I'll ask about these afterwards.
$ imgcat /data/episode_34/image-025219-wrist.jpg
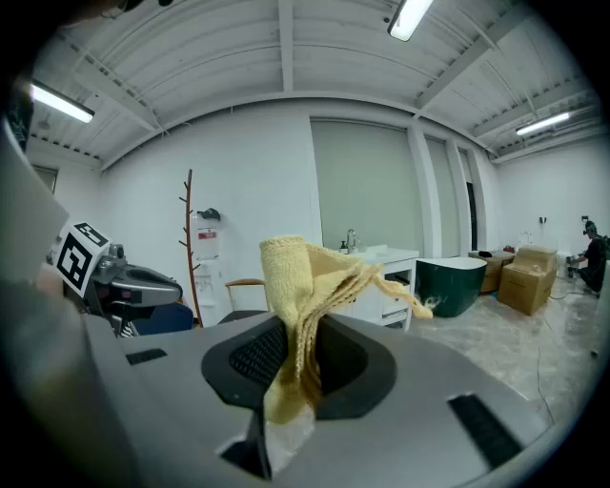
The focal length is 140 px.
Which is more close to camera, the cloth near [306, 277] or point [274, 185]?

The cloth near [306, 277]

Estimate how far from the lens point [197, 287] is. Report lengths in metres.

1.16 metres

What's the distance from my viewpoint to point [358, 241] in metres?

1.50 metres

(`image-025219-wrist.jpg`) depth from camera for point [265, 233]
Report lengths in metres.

1.48 metres

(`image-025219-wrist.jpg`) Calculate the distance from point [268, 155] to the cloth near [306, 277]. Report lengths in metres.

1.75 metres

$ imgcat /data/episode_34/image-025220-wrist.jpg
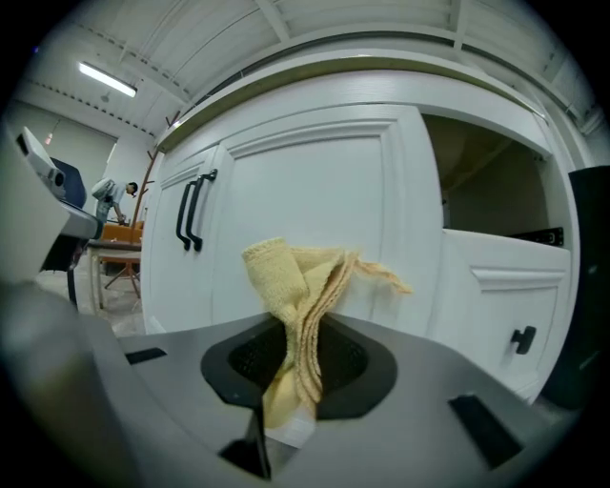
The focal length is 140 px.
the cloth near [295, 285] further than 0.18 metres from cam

No

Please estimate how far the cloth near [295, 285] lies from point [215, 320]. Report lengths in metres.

0.16 metres

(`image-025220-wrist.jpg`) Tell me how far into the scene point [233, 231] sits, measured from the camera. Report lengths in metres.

0.17 metres

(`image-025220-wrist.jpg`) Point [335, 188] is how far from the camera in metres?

0.13 metres

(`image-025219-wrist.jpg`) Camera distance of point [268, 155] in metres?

1.47 metres

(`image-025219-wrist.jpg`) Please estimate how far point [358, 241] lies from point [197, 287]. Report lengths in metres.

1.71 metres

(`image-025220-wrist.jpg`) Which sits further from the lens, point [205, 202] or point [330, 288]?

Point [205, 202]

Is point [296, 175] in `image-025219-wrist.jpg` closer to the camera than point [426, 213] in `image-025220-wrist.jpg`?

No

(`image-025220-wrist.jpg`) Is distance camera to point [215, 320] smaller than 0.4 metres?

Yes

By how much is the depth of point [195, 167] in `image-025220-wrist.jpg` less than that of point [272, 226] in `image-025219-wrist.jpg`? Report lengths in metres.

1.27 metres

